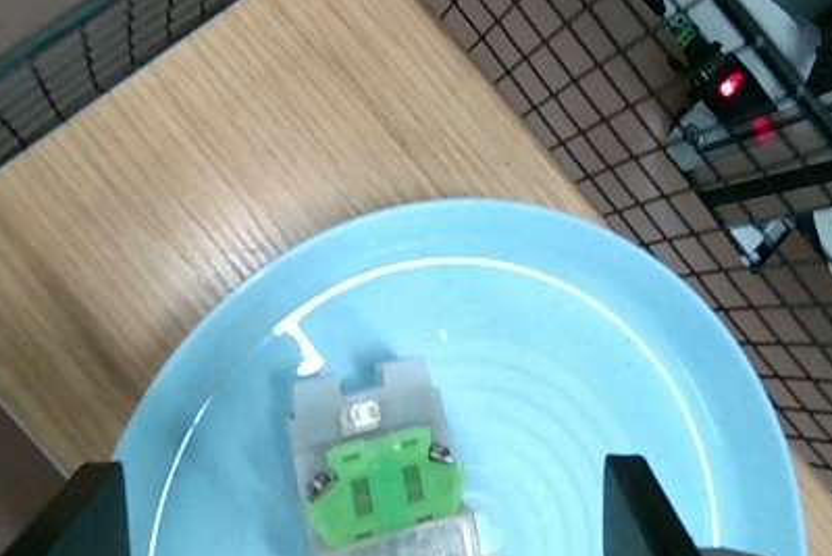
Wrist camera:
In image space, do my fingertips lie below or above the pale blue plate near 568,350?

below

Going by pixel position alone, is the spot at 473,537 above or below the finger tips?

below

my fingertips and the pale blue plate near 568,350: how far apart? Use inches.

3.2

